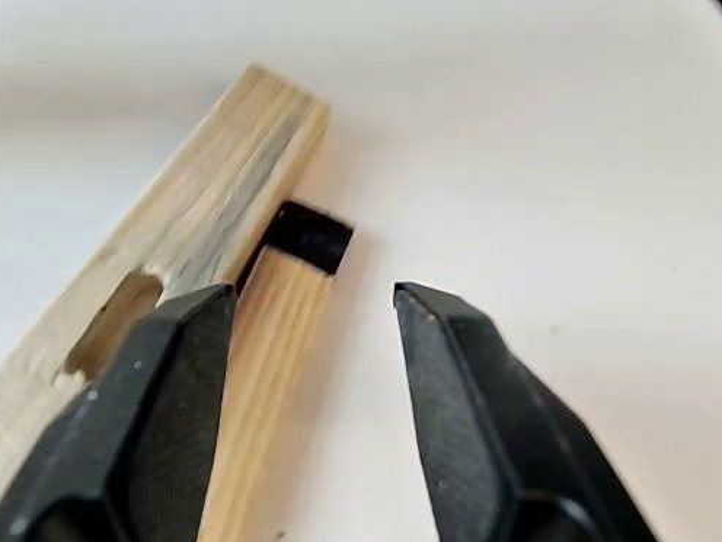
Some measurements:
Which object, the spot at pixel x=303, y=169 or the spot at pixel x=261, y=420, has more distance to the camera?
the spot at pixel x=303, y=169
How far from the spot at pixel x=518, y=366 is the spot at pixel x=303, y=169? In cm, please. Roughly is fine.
about 12 centimeters
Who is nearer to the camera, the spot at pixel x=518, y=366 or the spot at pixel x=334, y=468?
the spot at pixel x=518, y=366
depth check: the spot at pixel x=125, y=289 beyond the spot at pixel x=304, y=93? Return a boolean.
false
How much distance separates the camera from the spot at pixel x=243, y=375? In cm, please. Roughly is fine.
about 12 centimeters
